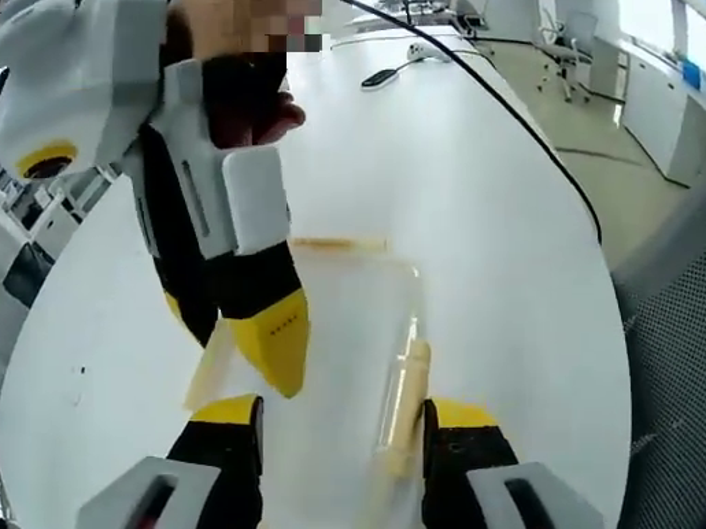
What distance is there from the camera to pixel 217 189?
0.248 feet

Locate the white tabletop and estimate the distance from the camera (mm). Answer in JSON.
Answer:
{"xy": [490, 200], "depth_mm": 265}

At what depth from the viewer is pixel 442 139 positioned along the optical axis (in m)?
0.352

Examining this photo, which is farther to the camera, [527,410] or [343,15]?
[343,15]

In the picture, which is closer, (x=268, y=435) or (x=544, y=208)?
(x=268, y=435)

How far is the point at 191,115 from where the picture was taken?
68 millimetres

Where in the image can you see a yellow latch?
[407, 385]

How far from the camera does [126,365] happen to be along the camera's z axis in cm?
24.2

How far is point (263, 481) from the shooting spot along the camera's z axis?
6.09 inches

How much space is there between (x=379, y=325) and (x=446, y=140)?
270 millimetres

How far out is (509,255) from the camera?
223mm

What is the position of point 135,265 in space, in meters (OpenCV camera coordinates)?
(-0.334, 0.001, 0.355)

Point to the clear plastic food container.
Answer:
[339,392]

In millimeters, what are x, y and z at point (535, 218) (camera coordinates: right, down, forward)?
(177, -44, 239)

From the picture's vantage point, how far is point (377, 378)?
189 millimetres

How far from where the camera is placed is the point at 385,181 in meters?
0.317

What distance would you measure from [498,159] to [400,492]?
346 millimetres

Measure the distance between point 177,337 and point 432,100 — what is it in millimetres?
518

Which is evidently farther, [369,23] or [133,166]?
[369,23]

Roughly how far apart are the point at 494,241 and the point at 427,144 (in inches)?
7.11
